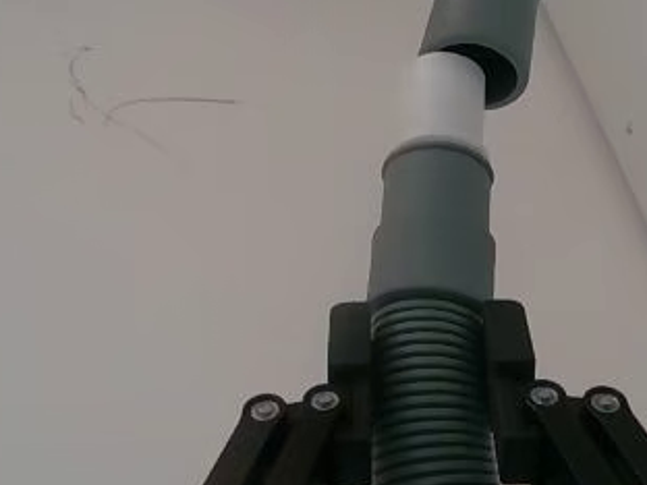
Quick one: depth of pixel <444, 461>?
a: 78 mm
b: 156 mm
b

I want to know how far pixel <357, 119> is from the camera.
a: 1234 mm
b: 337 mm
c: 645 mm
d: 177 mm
c

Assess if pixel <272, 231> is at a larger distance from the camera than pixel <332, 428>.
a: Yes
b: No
a

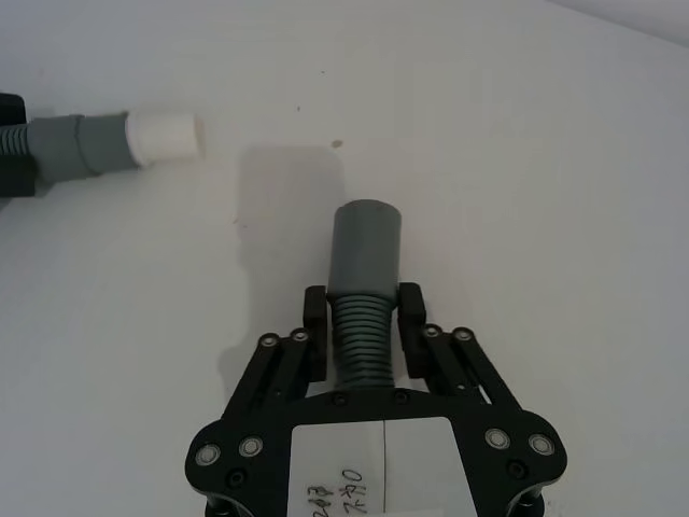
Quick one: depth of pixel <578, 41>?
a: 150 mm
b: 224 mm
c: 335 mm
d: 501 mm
b

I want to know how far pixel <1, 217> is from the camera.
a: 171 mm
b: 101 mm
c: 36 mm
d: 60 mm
a

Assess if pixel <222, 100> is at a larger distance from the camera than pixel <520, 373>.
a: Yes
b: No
a

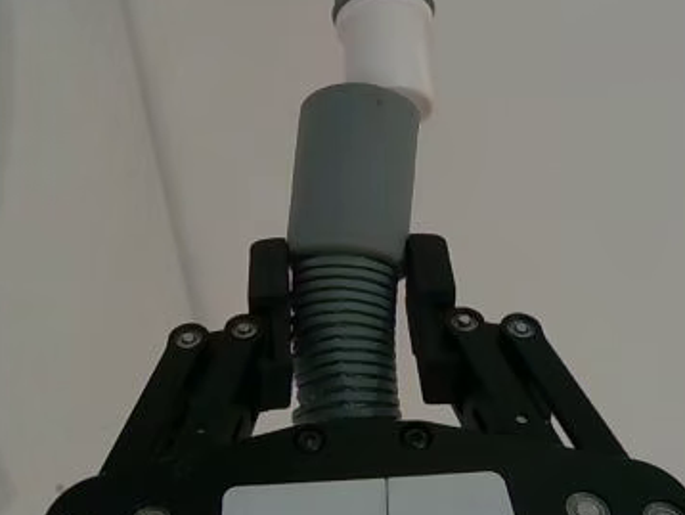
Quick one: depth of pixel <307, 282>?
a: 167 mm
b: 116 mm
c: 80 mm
a

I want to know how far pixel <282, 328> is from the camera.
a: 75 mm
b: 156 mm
b

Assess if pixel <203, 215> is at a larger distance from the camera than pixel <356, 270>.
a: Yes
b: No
a

